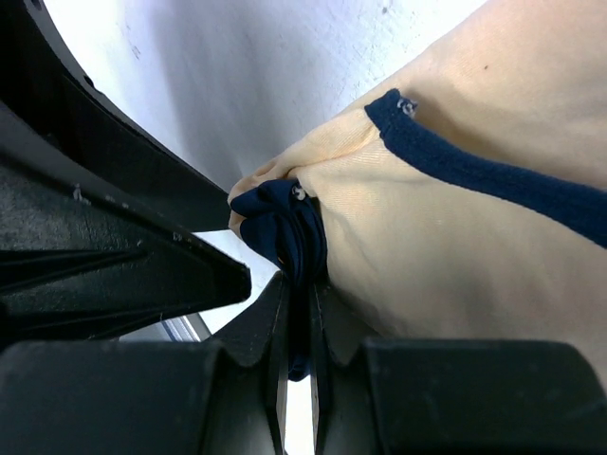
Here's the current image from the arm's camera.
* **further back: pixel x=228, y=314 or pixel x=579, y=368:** pixel x=228, y=314
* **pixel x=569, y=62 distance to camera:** 6.5 cm
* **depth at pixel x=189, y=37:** 15.5 cm
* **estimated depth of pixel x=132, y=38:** 19.5 cm
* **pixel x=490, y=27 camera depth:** 7.3 cm
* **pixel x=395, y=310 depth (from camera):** 11.6 cm
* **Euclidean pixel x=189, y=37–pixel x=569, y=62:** 14.0 cm
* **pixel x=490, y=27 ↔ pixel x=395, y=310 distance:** 7.9 cm
